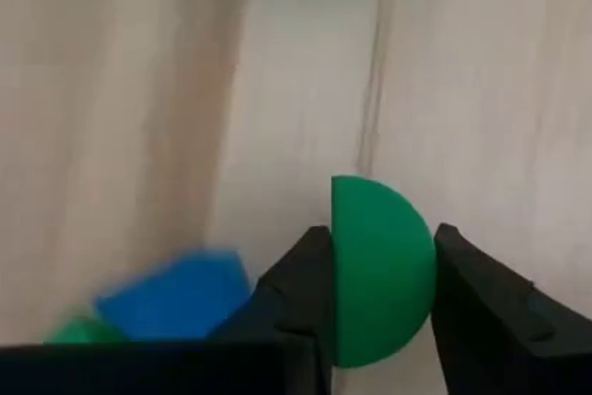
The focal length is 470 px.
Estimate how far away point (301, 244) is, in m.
0.094
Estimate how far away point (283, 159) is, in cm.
14.6
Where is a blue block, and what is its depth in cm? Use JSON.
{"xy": [185, 299], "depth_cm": 11.5}
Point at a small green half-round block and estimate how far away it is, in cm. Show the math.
Location: (382, 237)
Endpoints: (381, 185), (387, 355)
Size in the image = √((387 − 381)² + (355 − 185)²) = 170 px
Real size ≈ 3.4 cm
Depth = focal length × real size / size in the image = 470 × 3.4 / 170 = 9.4 cm
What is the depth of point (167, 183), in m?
0.147
